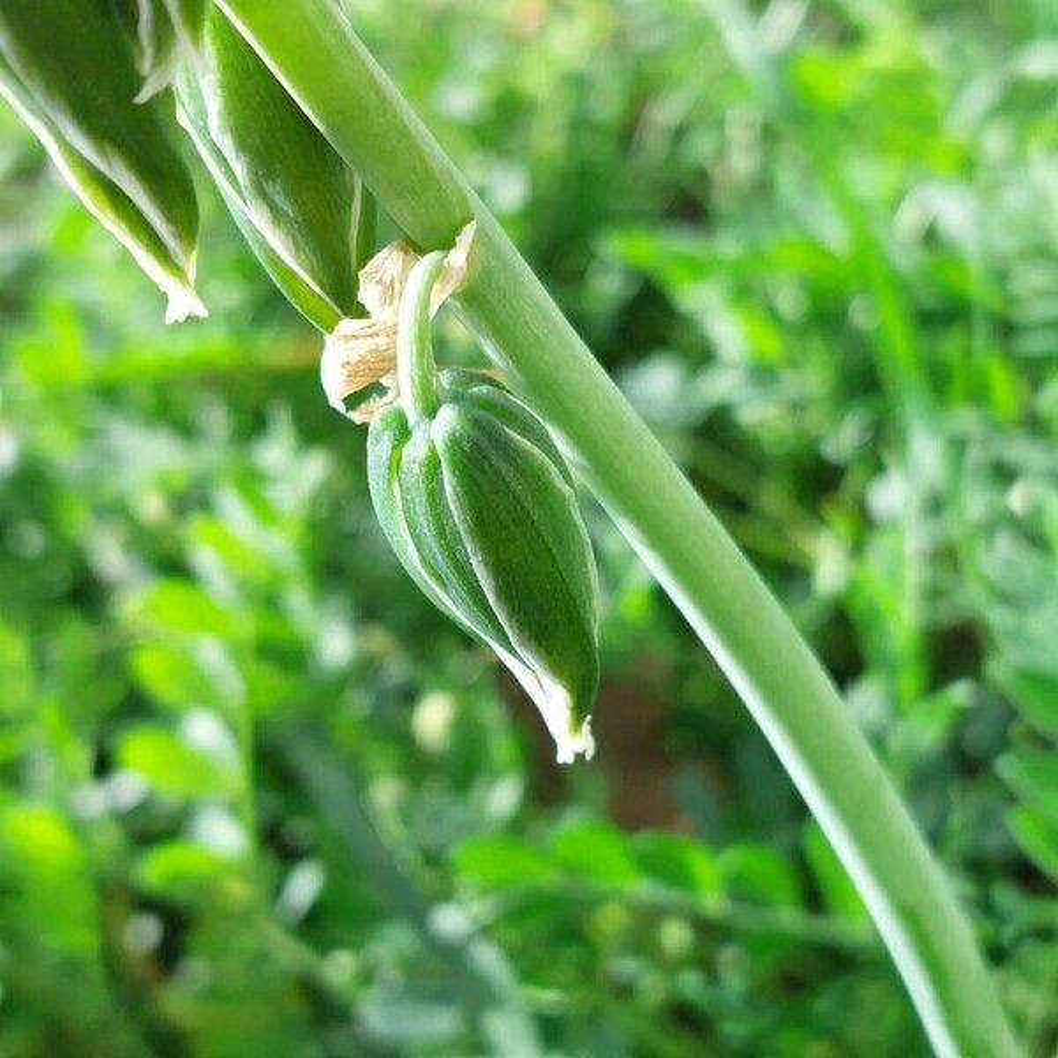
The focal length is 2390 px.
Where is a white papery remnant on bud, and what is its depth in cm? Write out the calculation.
Position in the image: (378, 330)
Endpoints: (330, 404), (471, 221)
Size in pixels = √((471 − 330)² + (404 − 221)²) = 231 px
True size ≈ 1.5 cm
Depth = focal length × true size ÷ size in pixels = 2390 × 1.5 ÷ 231 = 15.5 cm
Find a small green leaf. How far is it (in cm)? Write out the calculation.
Position in the image: (173, 762)
Endpoints: (119, 739), (231, 787)
Size in pixels = √((231 − 119)² + (787 − 739)²) = 122 px
True size ≈ 1.4 cm
Depth = focal length × true size ÷ size in pixels = 2390 × 1.4 ÷ 122 = 27.4 cm
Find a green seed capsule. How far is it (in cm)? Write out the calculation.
Position in the image: (492, 535)
Endpoints: (411, 281), (591, 750)
Size in pixels = √((591 − 411)² + (750 − 281)²) = 502 px
True size ≈ 3.1 cm
Depth = focal length × true size ÷ size in pixels = 2390 × 3.1 ÷ 502 = 14.8 cm
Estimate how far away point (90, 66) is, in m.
0.134
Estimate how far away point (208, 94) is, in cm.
14.4
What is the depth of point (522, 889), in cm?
24.6
